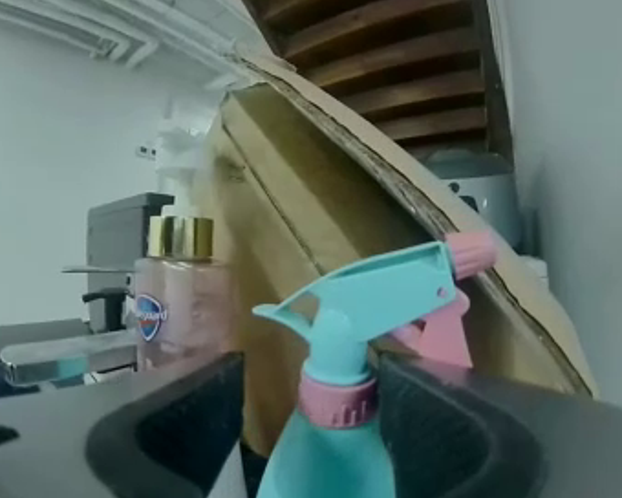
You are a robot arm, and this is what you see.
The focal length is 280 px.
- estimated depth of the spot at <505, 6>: 95 centimeters.
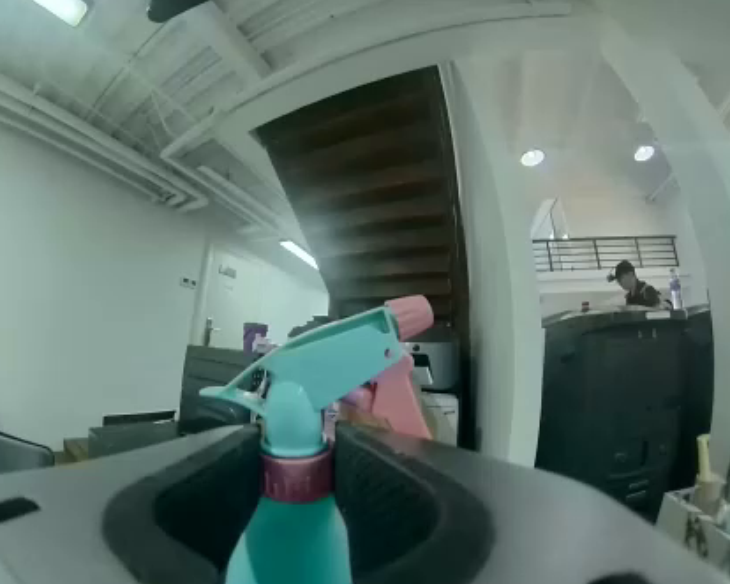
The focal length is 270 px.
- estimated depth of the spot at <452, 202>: 197 centimeters.
